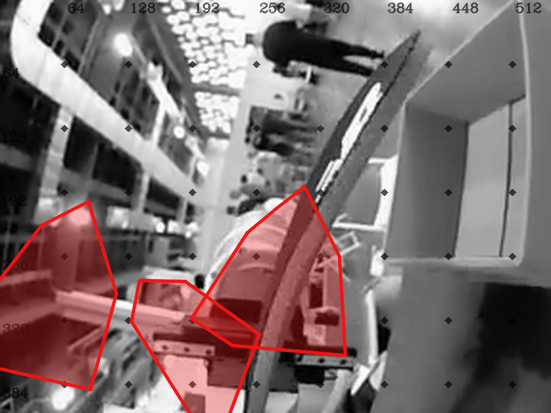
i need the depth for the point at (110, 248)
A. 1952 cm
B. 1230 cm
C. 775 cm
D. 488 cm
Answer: C.
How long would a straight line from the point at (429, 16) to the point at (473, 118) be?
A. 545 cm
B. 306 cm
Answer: B.
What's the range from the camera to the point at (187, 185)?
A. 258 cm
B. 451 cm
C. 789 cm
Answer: C.
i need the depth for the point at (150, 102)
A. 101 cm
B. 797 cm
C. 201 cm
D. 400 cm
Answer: B.
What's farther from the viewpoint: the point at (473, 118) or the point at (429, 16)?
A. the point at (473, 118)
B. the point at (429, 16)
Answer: B.
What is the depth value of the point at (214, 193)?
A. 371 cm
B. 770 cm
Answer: B.
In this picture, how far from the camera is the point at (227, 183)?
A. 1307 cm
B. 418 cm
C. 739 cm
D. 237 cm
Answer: C.
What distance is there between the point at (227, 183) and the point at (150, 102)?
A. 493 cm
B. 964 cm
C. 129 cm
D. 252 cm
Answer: D.
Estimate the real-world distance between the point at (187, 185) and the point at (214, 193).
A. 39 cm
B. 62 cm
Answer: B.
